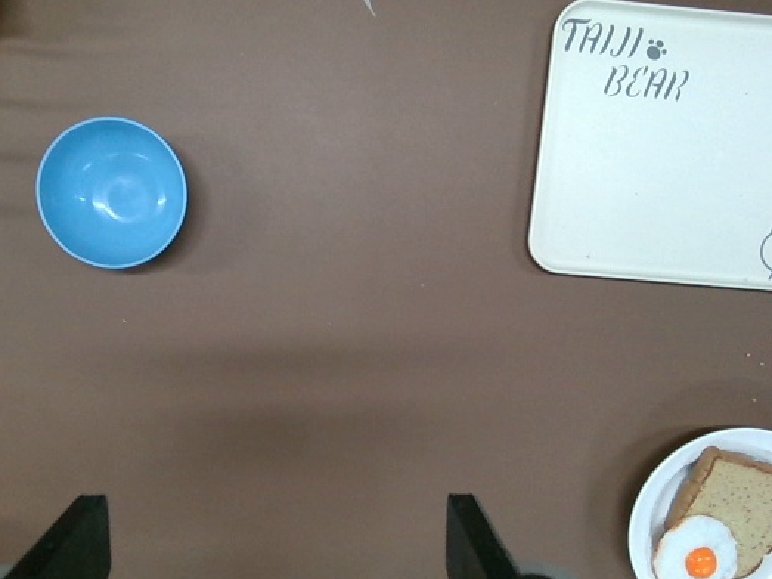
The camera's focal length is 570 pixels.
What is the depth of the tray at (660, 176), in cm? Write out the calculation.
Real size: about 26.4 cm
Edge pixels: (654, 279), (676, 7)
Size in the image = sqrt((676 - 654)^2 + (279 - 7)^2) = 273 px
Depth = focal length * real size / size in the image = 570 * 26.4 / 273 = 55.1 cm
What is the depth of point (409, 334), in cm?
58.0
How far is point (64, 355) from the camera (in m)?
0.576
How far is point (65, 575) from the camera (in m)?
0.124
